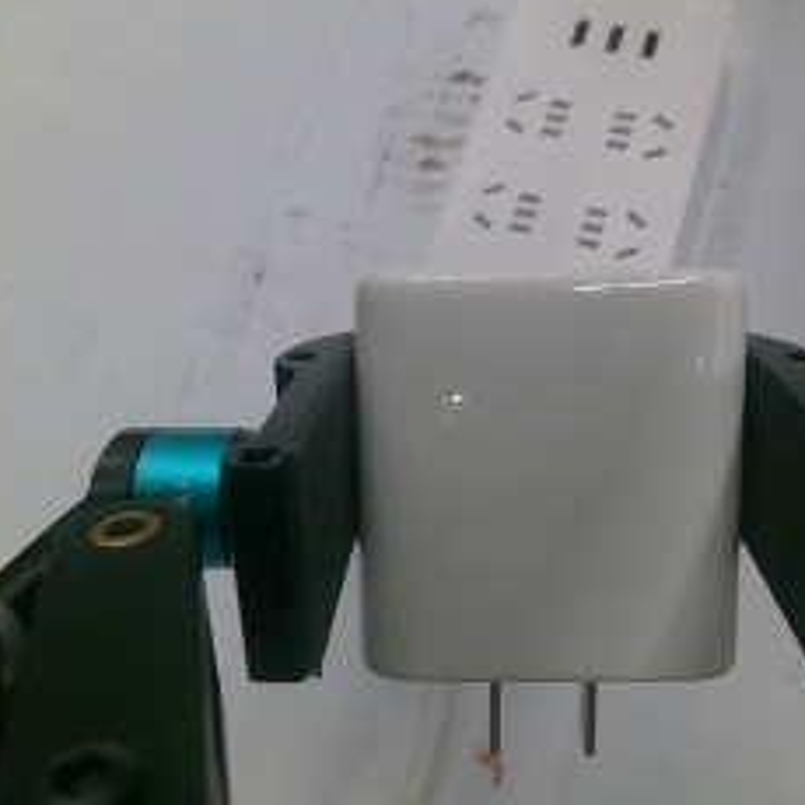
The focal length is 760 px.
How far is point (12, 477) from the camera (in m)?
0.300
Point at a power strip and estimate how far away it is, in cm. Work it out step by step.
Position in the image: (572, 190)
Edge pixels: (482, 111), (696, 163)
Size in pixels = √((696 − 482)² + (163 − 111)²) = 220 px
True size ≈ 8.3 cm
Depth = focal length × true size ÷ size in pixels = 760 × 8.3 ÷ 220 = 28.7 cm
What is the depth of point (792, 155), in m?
0.303
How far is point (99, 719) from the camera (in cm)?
5.1
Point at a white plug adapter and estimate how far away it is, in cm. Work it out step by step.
Position in the image: (551, 386)
Edge pixels: (551, 278), (551, 677)
Size in pixels = 677 − 278 = 399 px
True size ≈ 5.0 cm
Depth = focal length × true size ÷ size in pixels = 760 × 5.0 ÷ 399 = 9.5 cm
